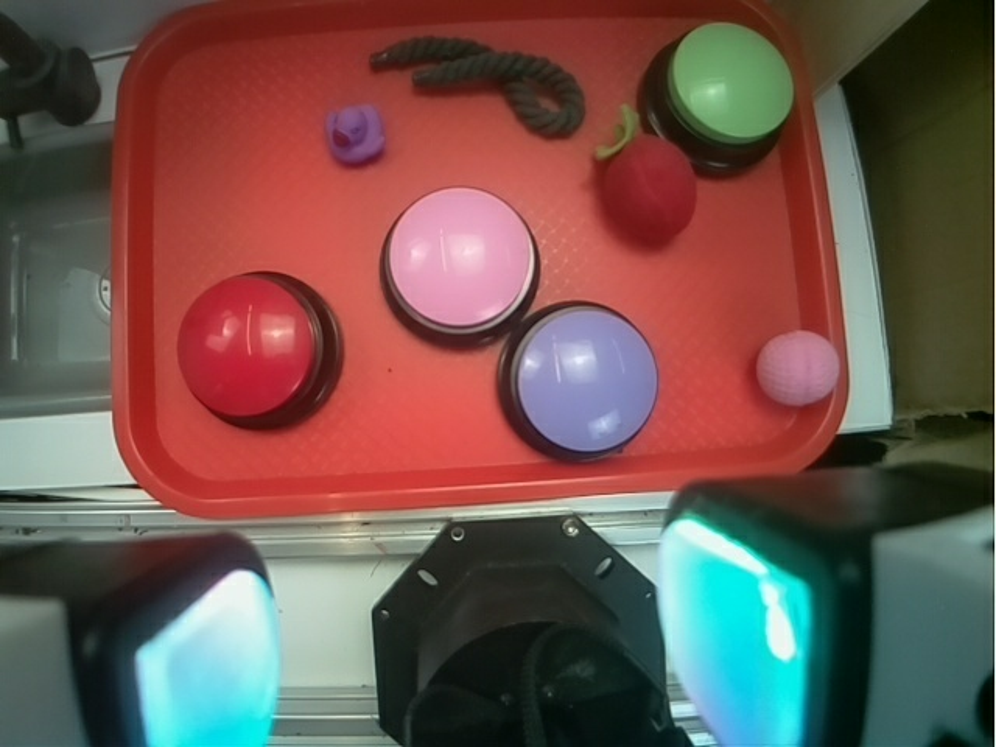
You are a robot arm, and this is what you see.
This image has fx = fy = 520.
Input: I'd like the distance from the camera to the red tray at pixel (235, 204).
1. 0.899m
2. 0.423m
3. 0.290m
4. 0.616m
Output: 3.
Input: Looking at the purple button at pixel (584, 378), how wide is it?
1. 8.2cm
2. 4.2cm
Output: 1.
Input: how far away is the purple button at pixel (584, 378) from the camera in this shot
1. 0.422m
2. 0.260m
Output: 2.
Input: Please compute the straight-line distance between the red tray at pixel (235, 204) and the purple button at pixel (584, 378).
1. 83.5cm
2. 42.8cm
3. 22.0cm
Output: 3.
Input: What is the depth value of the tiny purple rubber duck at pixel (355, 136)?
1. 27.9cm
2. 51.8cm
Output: 1.
